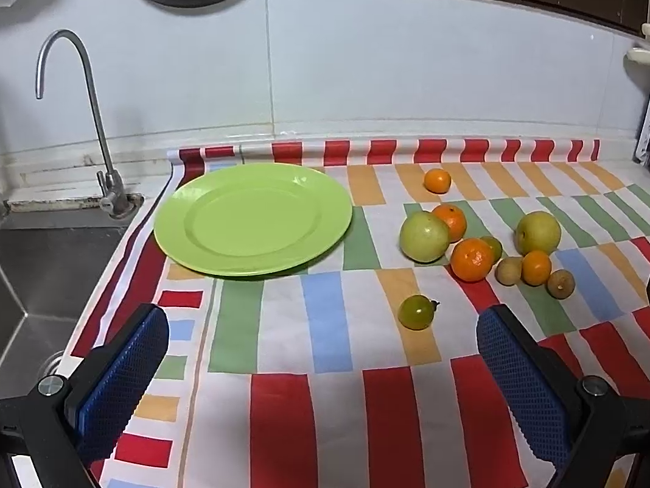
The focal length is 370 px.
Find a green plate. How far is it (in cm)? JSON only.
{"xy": [254, 219], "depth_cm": 41.8}
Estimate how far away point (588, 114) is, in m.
0.54
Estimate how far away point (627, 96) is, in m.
0.53
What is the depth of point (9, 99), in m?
0.45
